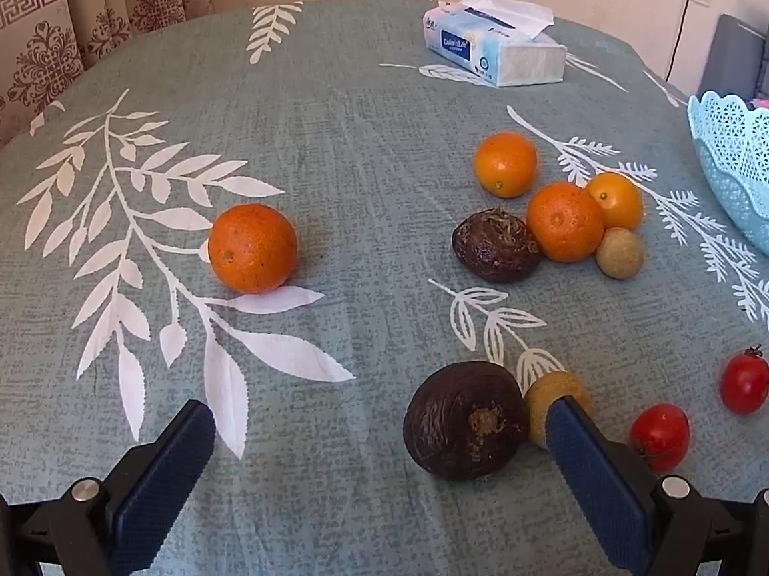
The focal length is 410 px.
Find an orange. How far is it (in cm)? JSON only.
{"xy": [251, 243], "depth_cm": 15.9}
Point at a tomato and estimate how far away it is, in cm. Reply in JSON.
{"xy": [659, 435], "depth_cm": 11.4}
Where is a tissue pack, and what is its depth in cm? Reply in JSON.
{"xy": [470, 39], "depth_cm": 31.7}
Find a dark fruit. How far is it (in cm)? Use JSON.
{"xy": [467, 417], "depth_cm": 11.6}
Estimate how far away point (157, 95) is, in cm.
31.9
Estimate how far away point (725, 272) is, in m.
0.193
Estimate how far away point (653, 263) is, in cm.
19.5
